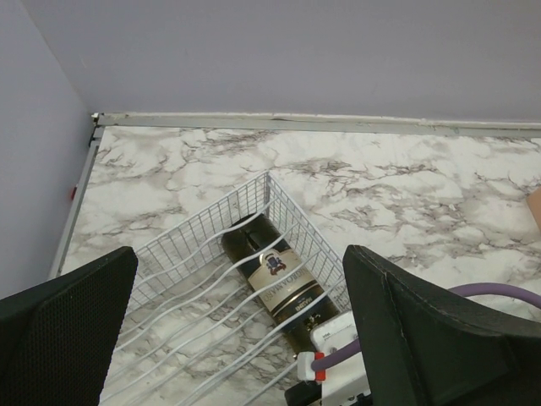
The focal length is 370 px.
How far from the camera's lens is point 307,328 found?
1.376 feet

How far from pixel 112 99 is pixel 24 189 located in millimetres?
234

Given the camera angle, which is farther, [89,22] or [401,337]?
[89,22]

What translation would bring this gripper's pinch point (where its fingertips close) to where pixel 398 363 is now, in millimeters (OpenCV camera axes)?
(47, 22, -51)

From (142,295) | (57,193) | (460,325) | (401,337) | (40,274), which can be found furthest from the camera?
(57,193)

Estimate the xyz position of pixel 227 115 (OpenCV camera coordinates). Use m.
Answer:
(-0.079, -0.159, 0.667)

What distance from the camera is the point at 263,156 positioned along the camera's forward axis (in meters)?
0.63

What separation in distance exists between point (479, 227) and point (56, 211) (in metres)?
0.67

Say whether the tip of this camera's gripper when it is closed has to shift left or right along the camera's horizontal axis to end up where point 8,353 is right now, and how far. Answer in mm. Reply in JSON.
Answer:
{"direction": "left", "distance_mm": 40}

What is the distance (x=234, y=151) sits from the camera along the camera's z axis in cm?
63.0

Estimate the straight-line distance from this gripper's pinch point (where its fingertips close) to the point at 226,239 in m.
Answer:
0.33

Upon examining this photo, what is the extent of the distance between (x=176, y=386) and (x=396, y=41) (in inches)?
22.09

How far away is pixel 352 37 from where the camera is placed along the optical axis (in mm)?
534

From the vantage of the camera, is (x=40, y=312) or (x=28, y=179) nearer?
(x=40, y=312)

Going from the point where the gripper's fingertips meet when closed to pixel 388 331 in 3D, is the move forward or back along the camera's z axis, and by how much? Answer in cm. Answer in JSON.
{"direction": "back", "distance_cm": 4.4}

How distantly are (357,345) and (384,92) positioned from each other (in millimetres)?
492

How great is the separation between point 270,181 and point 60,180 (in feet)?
1.24

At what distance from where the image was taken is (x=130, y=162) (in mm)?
615

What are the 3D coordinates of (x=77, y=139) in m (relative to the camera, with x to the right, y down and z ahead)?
(-0.347, -0.114, 0.641)

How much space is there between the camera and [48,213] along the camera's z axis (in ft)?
1.84

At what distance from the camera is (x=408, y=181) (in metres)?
0.61

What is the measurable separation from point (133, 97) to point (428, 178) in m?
0.53

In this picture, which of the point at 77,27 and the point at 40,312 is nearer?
the point at 40,312

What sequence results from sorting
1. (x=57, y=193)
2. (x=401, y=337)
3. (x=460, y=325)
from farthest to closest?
(x=57, y=193) → (x=401, y=337) → (x=460, y=325)

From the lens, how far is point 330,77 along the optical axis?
0.60 metres

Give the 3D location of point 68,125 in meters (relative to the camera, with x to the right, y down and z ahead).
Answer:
(-0.348, -0.133, 0.613)

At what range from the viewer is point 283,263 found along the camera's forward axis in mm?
448
